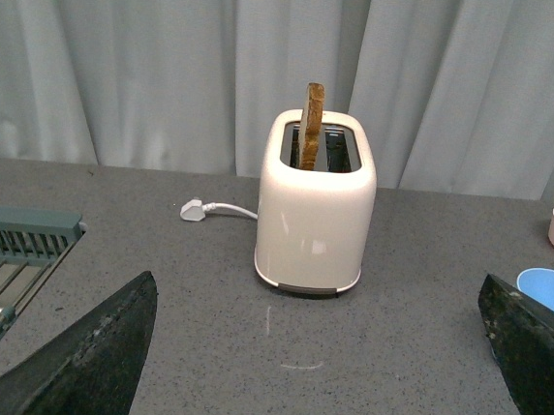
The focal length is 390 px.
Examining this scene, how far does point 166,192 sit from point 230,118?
16.8cm

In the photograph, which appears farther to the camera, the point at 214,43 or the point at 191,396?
the point at 214,43

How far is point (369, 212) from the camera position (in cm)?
41.9

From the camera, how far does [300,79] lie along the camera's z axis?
614 millimetres

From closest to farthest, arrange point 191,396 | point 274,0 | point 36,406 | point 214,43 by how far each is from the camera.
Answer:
1. point 36,406
2. point 191,396
3. point 274,0
4. point 214,43

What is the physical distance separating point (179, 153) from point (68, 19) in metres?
0.265

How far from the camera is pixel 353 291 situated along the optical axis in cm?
48.5

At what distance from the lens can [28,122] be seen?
709 millimetres

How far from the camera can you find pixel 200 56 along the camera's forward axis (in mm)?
612

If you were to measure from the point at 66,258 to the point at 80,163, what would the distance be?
281mm

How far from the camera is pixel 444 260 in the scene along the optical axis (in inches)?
21.58

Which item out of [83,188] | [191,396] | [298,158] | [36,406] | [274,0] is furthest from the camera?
[83,188]

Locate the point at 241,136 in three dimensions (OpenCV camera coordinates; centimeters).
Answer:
(-6.1, -12.3, 67.8)

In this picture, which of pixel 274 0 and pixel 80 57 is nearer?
pixel 274 0

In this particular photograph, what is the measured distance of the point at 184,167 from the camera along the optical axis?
0.731 m

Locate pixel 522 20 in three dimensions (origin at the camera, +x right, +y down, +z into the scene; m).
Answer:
(0.351, -0.267, 0.551)

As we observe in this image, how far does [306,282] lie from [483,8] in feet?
1.476

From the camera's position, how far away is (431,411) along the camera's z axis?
357 mm

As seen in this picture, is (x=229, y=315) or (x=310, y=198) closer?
(x=310, y=198)

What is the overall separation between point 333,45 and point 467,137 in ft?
0.883

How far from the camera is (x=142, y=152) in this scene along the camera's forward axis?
725 millimetres

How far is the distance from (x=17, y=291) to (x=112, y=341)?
561 millimetres

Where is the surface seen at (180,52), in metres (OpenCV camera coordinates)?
(-0.151, -0.243, 0.610)
